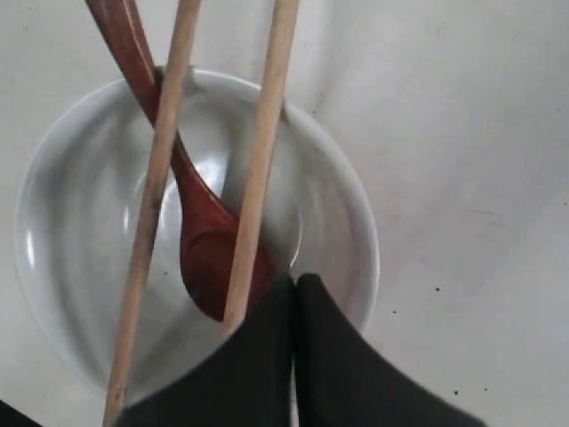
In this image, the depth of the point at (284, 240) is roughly 19.5 cm.
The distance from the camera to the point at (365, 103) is 18.2 cm.
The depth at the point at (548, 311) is 18.6 cm.
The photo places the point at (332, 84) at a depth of 18.3 cm.
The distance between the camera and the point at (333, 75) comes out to 18.2 cm.
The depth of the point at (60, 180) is 16.1 cm.
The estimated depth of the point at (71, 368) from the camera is 16.2 cm.
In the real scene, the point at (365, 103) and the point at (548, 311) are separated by 11.6 cm, point to point.
